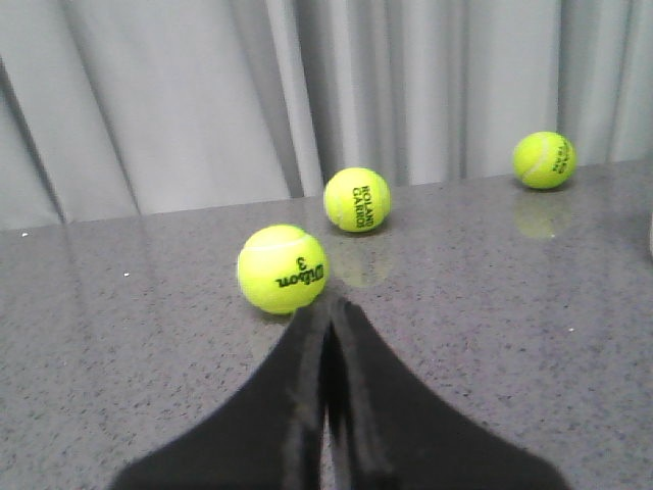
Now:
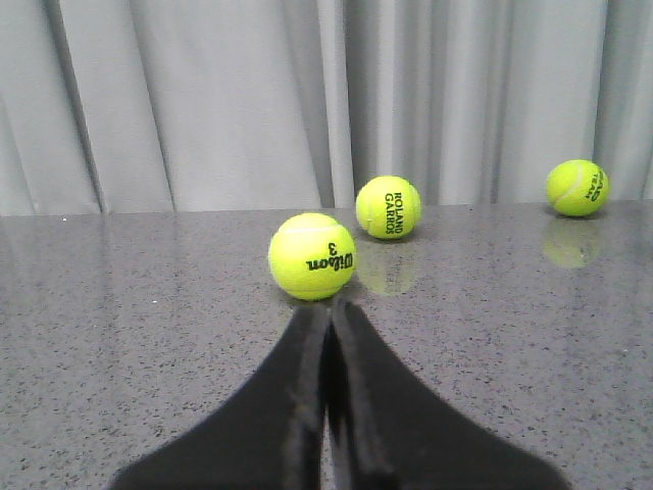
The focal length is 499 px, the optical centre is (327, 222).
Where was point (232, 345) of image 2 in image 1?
[208, 374]
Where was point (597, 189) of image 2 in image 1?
[563, 161]
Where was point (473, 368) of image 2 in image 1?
[452, 377]
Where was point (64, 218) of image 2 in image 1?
[24, 233]
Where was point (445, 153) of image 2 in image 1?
[411, 132]
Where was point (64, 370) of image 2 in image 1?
[35, 421]
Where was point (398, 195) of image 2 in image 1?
[366, 188]
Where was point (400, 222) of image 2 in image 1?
[370, 215]
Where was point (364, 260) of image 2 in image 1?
[337, 259]
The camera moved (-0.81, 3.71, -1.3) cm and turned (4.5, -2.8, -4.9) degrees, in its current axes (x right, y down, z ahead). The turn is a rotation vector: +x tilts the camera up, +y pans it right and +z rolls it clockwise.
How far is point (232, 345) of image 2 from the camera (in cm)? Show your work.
Same point in image 1: (208, 374)
Lens distortion: small
With the camera's turn undone = (208, 374) rotated by (-4.5, 2.8, 4.9) degrees = (216, 406)
Shift in y = 406 - 345 = 61 px
Pixels from centre = 406 - 222 = 184 px
Depth = (focal length * move down - pixels from centre * move ahead) / shift = (499 * 3.71 - 184 * (-1.3)) / 61 = (1851.29 - (-239.2)) / 61 = 2090.49 / 61 = 34.3 cm
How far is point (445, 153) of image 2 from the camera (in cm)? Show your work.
Same point in image 1: (411, 132)
Lens distortion: small
With the camera's turn undone = (411, 132) rotated by (-4.5, 2.8, 4.9) degrees = (441, 180)
Shift in y = 180 - 153 = 27 px
Pixels from centre = 180 - 222 = -42 px
Depth = (focal length * move down - pixels from centre * move ahead) / shift = (499 * 3.71 - (-42) * (-1.3)) / 27 = (1851.29 - 54.6) / 27 = 1796.69 / 27 = 66.5 cm
